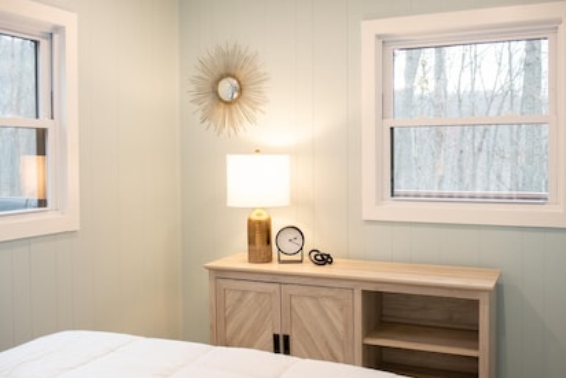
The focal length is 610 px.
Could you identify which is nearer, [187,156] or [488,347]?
[488,347]

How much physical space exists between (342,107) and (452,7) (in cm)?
84

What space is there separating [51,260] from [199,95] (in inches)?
57.8

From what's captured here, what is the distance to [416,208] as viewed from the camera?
3.49 m

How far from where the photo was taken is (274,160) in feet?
11.6

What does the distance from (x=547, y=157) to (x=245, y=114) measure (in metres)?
1.83

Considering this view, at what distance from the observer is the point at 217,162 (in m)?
4.07

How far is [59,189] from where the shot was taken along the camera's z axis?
334 cm

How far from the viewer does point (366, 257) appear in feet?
12.0

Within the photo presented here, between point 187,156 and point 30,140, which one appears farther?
point 187,156

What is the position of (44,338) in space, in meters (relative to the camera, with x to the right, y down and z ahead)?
(-0.96, 0.60, 2.51)

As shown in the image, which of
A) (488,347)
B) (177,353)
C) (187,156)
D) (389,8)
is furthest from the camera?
(187,156)

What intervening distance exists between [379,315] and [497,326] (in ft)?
2.11

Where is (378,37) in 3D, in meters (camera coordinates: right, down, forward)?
(0.56, -0.89, 3.57)

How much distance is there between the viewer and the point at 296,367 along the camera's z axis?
7.07 ft

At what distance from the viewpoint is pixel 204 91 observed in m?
4.07

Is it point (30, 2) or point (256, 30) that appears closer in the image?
point (30, 2)

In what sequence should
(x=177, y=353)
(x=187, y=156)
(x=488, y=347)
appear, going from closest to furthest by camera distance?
1. (x=177, y=353)
2. (x=488, y=347)
3. (x=187, y=156)

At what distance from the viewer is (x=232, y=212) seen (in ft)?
13.2

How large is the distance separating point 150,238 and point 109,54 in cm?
117

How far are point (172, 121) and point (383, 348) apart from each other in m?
1.98

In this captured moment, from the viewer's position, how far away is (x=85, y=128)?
3.44 meters

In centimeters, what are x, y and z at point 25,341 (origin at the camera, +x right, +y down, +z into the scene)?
(-127, 75, 309)
